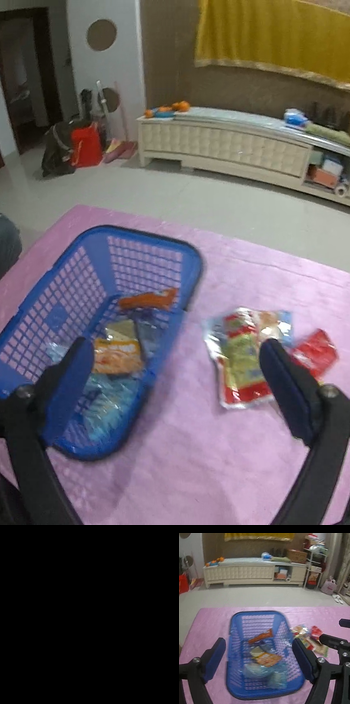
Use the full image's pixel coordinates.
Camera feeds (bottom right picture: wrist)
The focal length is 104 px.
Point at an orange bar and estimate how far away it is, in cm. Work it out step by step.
Pixel: (260, 636)
Edges: (247, 641), (272, 632)
Span in the image = √((272 − 247)² + (641 − 632)²) = 27 px
Real span ≈ 9.6 cm
Depth = focal length × real span / span in the image = 104 × 9.6 / 27 = 37.0 cm
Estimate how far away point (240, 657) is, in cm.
33.2
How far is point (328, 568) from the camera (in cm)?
142.7
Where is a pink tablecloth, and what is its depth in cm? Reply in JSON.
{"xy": [208, 621], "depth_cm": 45.6}
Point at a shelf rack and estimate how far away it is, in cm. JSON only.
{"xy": [307, 575], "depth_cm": 156.0}
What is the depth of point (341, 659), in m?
0.08
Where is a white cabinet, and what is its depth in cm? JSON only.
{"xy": [253, 572], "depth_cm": 150.7}
